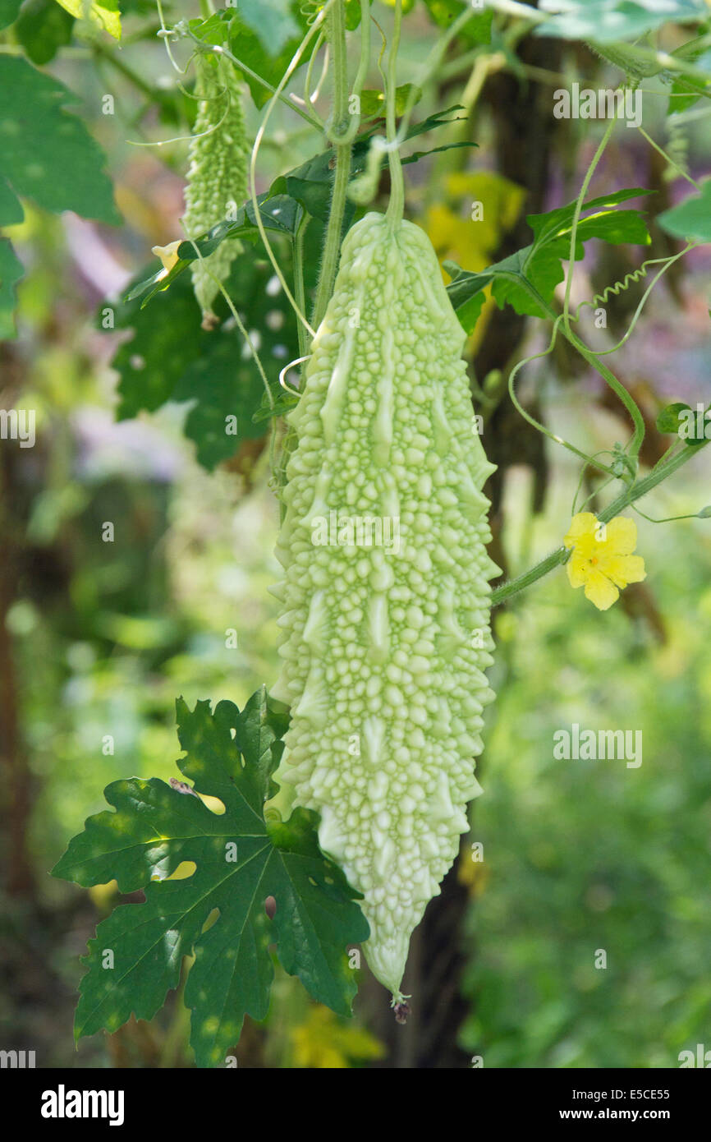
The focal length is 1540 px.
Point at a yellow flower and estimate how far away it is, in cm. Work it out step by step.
Pixel: (603, 558)
Edges: (591, 512), (611, 605)
Span in the image = sqrt((611 - 591)^2 + (605 - 512)^2) = 95 px
Real span ≈ 3.1 cm
Depth = focal length * real span / span in the image = 1540 * 3.1 / 95 = 50.3 cm
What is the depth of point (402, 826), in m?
0.450
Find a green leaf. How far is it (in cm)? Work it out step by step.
Pixel: (213, 887)
Edges: (199, 1066), (227, 702)
Span in the image = sqrt((227 - 199)^2 + (1066 - 702)^2) = 365 px
Real span ≈ 11.6 cm
Depth = focal length * real span / span in the image = 1540 * 11.6 / 365 = 48.9 cm
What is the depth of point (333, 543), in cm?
44.4
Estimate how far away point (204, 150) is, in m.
0.552
